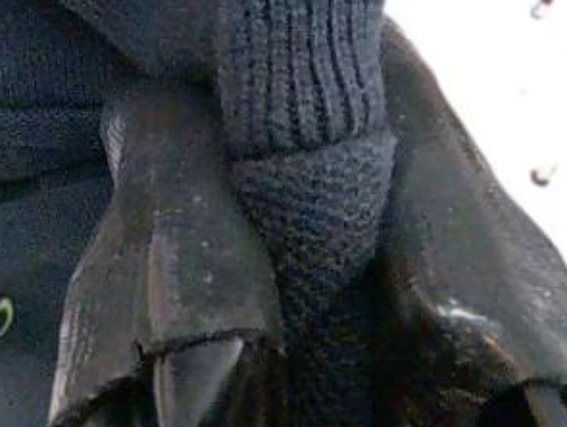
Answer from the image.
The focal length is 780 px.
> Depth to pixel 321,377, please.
65 millimeters
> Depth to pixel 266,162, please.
62 millimeters
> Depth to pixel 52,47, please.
101 millimeters
